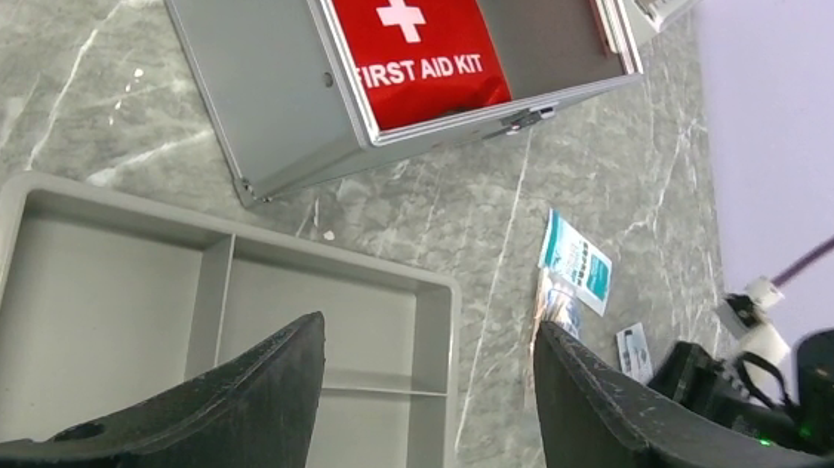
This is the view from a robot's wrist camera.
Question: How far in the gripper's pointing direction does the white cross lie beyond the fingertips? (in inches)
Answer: 10.5 in

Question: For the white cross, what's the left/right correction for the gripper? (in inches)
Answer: 1.2 in to the left

